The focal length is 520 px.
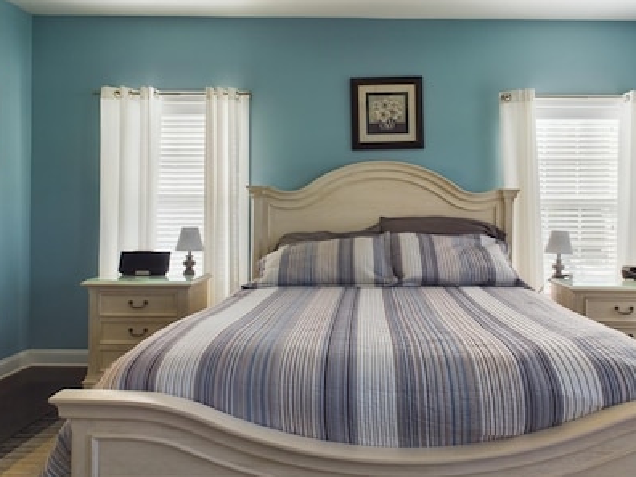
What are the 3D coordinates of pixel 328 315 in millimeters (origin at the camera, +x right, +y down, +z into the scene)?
(47, 291, 1993)

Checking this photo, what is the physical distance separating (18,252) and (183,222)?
3.72ft

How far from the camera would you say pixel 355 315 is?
1988mm

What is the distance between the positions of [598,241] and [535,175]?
669mm

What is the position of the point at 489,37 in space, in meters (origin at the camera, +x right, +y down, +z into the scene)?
(1.22, -1.42, 3.50)

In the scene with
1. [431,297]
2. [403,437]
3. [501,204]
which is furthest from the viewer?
[501,204]

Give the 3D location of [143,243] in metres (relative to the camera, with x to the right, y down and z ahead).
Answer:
(-1.18, 0.03, 3.69)

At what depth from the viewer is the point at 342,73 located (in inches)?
142

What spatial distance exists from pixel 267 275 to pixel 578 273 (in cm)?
218

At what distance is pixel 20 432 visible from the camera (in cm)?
275

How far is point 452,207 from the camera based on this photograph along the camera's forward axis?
3.43 meters

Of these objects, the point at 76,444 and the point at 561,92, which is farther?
the point at 561,92

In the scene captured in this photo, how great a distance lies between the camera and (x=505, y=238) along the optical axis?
332 cm

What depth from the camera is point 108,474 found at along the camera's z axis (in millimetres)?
1470

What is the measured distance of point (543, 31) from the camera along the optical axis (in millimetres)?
3461

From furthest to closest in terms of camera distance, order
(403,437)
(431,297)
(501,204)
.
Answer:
1. (501,204)
2. (431,297)
3. (403,437)

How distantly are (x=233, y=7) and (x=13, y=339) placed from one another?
106 inches

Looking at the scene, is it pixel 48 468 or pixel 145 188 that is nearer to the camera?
pixel 48 468

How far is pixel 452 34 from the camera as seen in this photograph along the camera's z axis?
3.53 m

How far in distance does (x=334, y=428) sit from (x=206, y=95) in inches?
110

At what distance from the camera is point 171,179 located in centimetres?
376

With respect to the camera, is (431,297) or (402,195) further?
(402,195)

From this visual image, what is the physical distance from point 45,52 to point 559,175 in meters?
3.73
